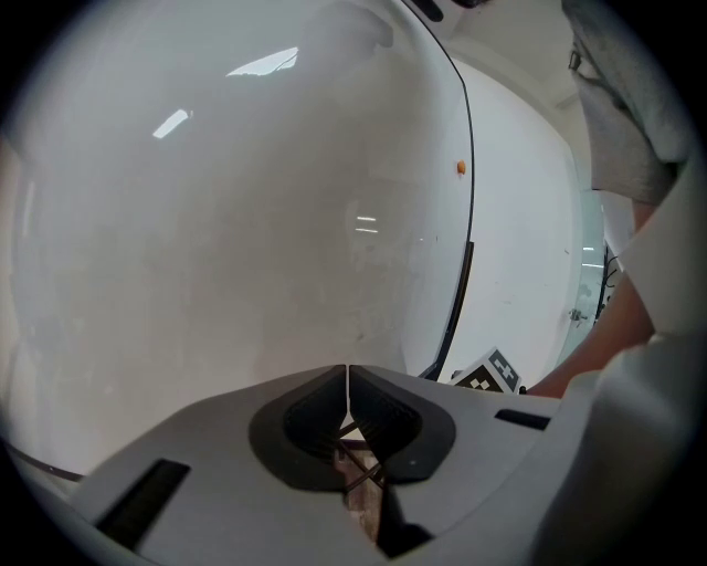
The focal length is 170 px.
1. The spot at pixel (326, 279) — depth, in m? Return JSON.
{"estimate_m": 0.122}
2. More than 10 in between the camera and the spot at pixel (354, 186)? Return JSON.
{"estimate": false}
